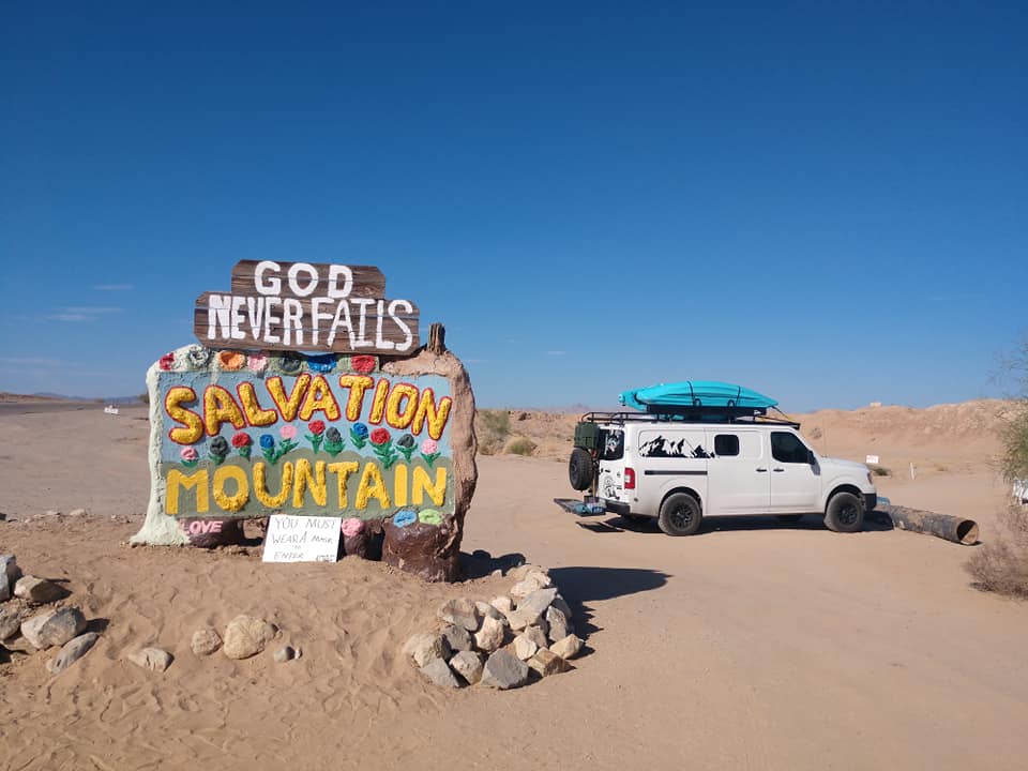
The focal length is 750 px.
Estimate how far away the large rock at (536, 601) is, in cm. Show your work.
Opposite edges: (523, 612), (556, 588)
Real span ~ 41.0 cm
Span in pixels = sqrt((556 - 523)**2 + (612 - 588)**2) = 41 px
Distance from the camera = focal length * real span / span in pixels = 750 * 41.0 / 41 = 750.0 cm
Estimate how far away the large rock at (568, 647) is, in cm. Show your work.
Opposite edges: (554, 642), (576, 657)
Real span ~ 24.8 cm
Span in pixels = sqrt((576 - 554)**2 + (657 - 642)**2) = 27 px
Distance from the camera = focal length * real span / span in pixels = 750 * 24.8 / 27 = 688.9 cm
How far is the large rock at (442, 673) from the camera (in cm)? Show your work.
Opposite edges: (434, 658), (456, 688)
Real span ~ 30.8 cm
Span in pixels = sqrt((456 - 434)**2 + (688 - 658)**2) = 37 px
Distance from the camera = focal length * real span / span in pixels = 750 * 30.8 / 37 = 624.3 cm
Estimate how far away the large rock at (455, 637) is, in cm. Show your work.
Opposite edges: (444, 637), (472, 637)
Real span ~ 25.1 cm
Span in pixels = 472 - 444 = 28 px
Distance from the camera = focal length * real span / span in pixels = 750 * 25.1 / 28 = 672.3 cm
